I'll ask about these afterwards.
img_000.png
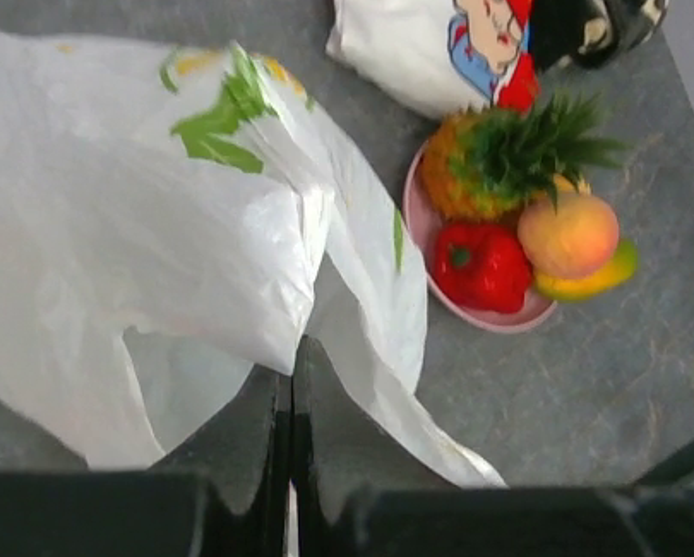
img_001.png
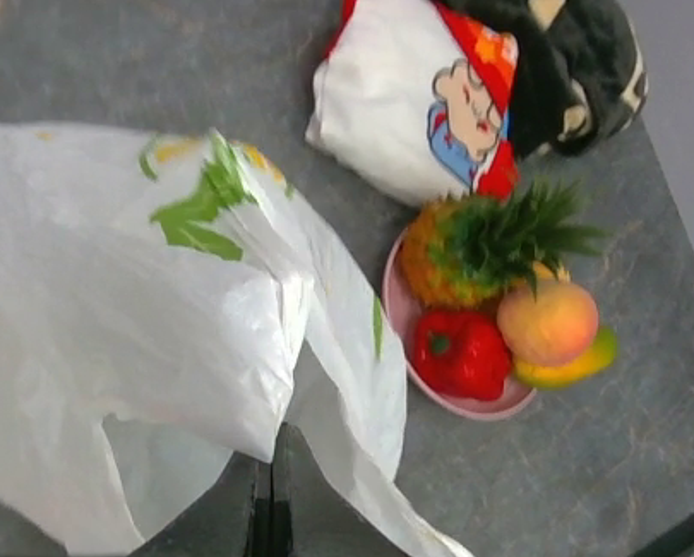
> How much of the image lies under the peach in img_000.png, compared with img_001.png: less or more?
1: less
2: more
2
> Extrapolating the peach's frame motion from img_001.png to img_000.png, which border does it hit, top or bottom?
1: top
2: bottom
1
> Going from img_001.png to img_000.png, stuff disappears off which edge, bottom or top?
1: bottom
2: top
2
